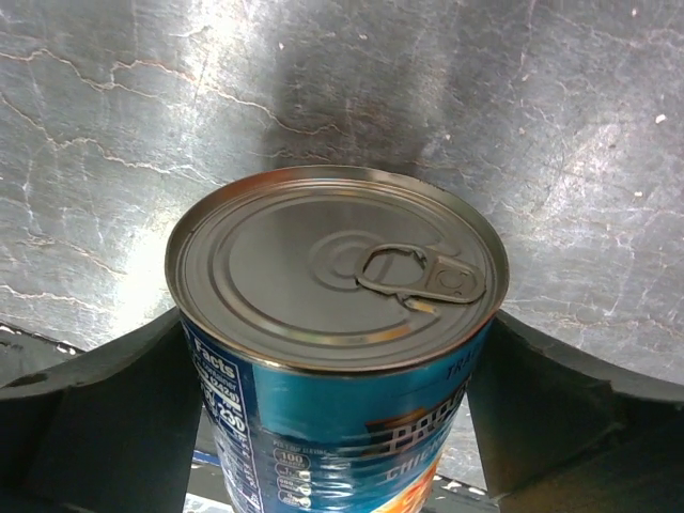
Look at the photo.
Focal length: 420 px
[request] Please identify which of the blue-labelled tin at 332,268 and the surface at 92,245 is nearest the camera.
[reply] blue-labelled tin at 332,268
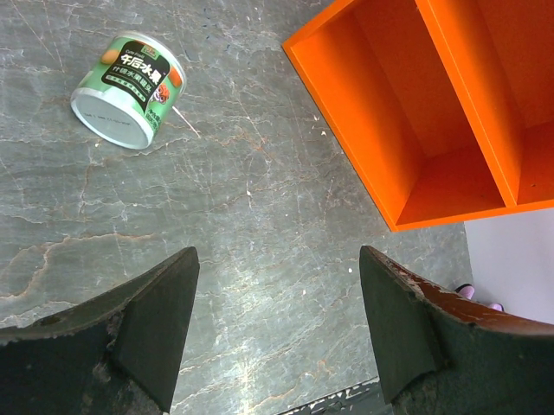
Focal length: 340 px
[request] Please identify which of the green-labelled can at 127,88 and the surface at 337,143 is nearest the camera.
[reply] green-labelled can at 127,88
